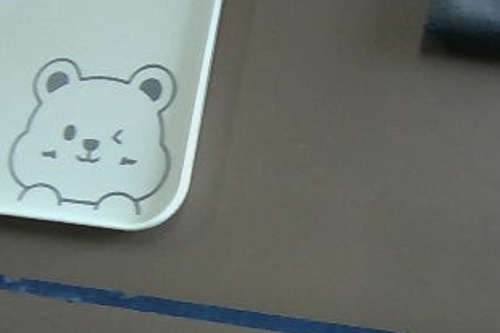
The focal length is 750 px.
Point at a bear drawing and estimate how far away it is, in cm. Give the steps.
Pixel: (91, 149)
Edges: (87, 204), (95, 76)
Apparent size = √((95 - 87)² + (204 - 76)²) = 128 px
Real size ≈ 8.5 cm
Depth = focal length × real size / apparent size = 750 × 8.5 / 128 = 49.8 cm
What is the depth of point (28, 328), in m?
0.46
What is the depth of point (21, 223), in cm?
47.7
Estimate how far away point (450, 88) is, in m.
0.44
